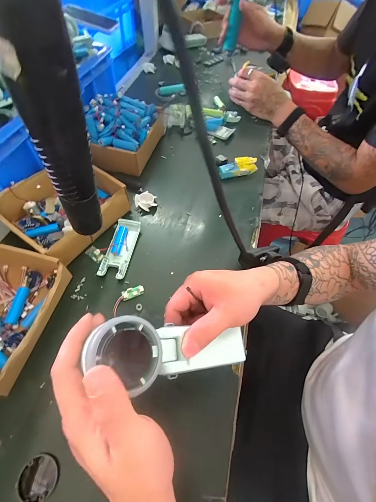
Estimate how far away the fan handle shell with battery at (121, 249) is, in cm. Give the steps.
Edges: (126, 219), (102, 277)
True span ≈ 10.1 cm
Span in the image = √((126 - 102)² + (277 - 219)²) = 63 px
Focal length ≈ 230 px
Distance from the camera = focal length × true span / span in the image = 230 × 10.1 / 63 = 36.9 cm
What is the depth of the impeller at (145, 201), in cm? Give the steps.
Edges: (134, 203), (157, 203)
True span ≈ 4.3 cm
Span in the image = 157 - 134 = 23 px
Distance from the camera = focal length × true span / span in the image = 230 × 4.3 / 23 = 43.0 cm
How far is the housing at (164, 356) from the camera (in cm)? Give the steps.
Edges: (83, 344), (243, 362)
True span ≈ 14.6 cm
Span in the image = √((243 - 83)² + (362 - 344)²) = 161 px
Distance from the camera = focal length × true span / span in the image = 230 × 14.6 / 161 = 20.9 cm
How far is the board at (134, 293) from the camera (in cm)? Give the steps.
Edges: (121, 296), (143, 287)
True span ≈ 3.5 cm
Span in the image = √((143 - 121)² + (296 - 287)²) = 24 px
Distance from the camera = focal length × true span / span in the image = 230 × 3.5 / 24 = 33.5 cm
